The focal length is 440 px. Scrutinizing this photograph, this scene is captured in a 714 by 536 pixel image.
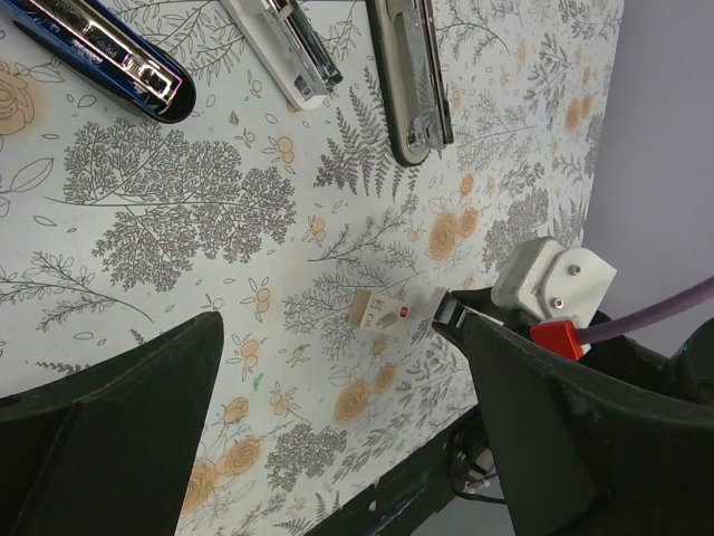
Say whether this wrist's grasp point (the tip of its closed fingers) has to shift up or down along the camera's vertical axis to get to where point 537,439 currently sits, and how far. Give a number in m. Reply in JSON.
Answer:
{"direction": "down", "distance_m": 0.019}

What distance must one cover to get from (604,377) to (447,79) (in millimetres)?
325

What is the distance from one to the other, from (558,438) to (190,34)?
23.4cm

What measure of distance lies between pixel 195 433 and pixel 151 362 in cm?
3.7

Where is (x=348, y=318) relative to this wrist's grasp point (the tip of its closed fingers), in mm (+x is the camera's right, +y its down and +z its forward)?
(2, 19, 199)

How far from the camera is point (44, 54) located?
7.08 inches

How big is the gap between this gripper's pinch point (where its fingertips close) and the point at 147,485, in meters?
0.075

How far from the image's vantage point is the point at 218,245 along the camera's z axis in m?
0.255

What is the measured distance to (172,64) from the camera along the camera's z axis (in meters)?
0.189

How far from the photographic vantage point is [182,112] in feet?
0.652

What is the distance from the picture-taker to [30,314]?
0.199 metres

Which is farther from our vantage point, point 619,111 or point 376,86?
point 619,111

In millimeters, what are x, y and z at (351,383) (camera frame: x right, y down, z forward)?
(3, 94, 370)

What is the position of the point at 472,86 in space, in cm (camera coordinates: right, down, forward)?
(11.0, -16.4, 38.5)

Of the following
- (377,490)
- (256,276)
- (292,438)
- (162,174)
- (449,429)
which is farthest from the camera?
(449,429)

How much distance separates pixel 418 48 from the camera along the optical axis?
0.291 meters

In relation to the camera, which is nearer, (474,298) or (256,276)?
(256,276)

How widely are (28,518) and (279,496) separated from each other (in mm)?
312

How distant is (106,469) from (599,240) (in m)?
0.767

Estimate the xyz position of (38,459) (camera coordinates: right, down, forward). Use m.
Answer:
(-0.045, 0.027, 0.062)

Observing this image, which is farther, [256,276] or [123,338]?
[256,276]

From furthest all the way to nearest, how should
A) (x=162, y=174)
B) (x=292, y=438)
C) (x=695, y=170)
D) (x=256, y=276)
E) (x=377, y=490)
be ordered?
(x=695, y=170) → (x=377, y=490) → (x=292, y=438) → (x=256, y=276) → (x=162, y=174)

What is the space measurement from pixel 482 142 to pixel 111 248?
33.7 centimetres

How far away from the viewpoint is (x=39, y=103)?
183mm

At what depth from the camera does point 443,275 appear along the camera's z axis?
42.6 centimetres

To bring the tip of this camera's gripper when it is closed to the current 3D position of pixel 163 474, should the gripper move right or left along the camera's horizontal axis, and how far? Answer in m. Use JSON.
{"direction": "left", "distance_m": 0.043}

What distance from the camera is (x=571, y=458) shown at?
0.081 metres
